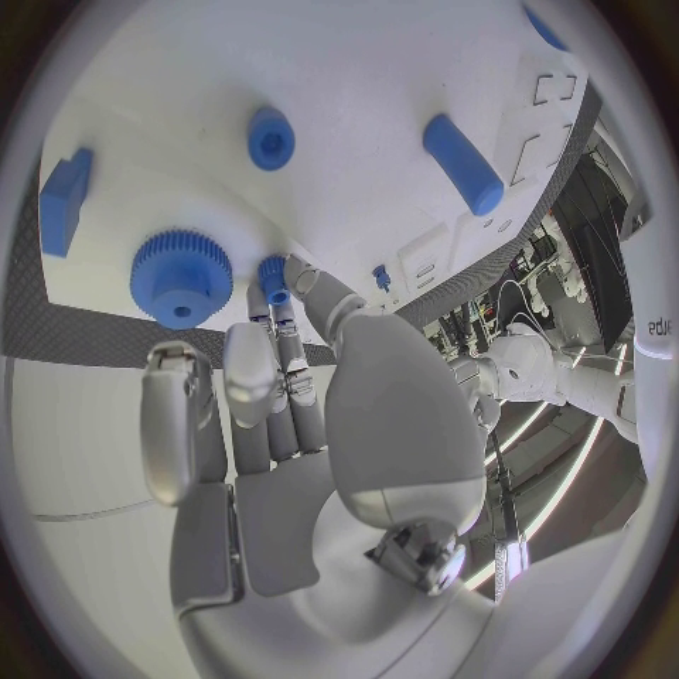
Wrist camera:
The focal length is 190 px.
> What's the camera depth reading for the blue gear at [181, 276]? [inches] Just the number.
3.0
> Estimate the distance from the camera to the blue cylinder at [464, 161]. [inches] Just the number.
2.1
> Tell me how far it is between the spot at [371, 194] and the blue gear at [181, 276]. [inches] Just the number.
4.3
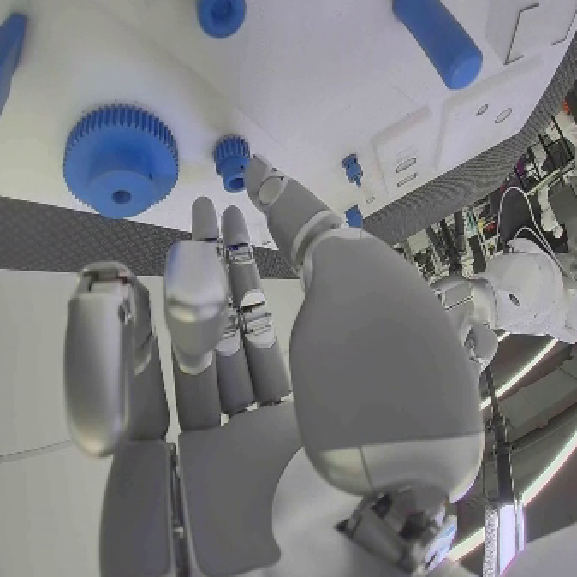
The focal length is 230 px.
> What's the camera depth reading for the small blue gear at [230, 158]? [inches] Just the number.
4.6
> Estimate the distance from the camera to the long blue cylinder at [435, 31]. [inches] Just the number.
1.9
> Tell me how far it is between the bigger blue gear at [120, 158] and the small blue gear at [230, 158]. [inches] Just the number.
2.3
